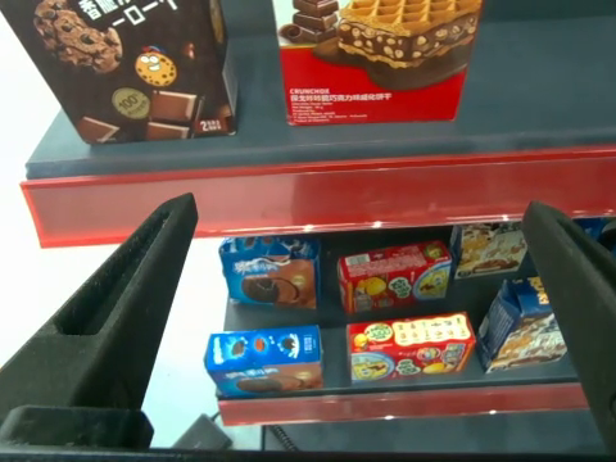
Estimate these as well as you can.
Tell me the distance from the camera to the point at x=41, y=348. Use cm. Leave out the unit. 7.7
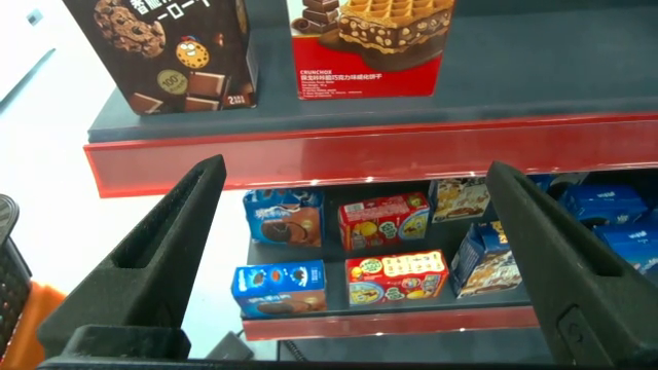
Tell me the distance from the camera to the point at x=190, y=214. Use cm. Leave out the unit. 9.7
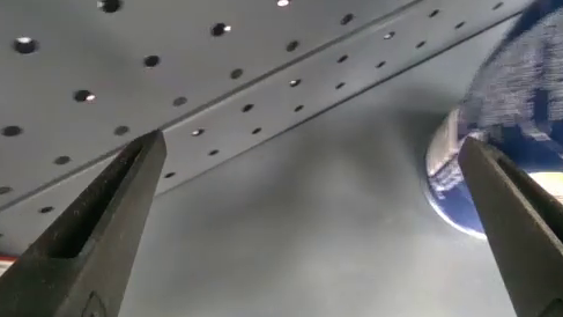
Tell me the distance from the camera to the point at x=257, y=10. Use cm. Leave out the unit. 12.5
